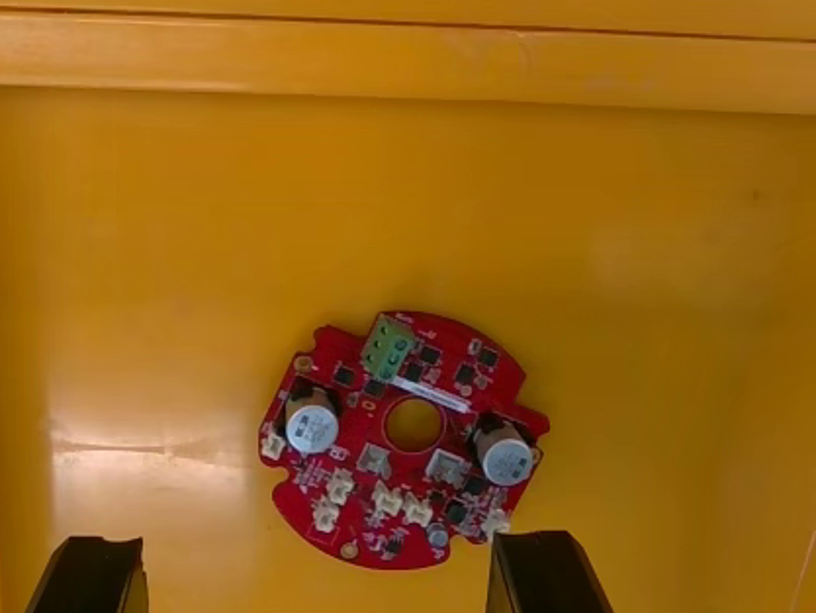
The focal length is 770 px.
### Does the circuit board stretch wider than 51mm? Answer in JSON.
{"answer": true}

### How far back from the lens is the circuit board (millimetres)? Answer in JSON.
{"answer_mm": 256}

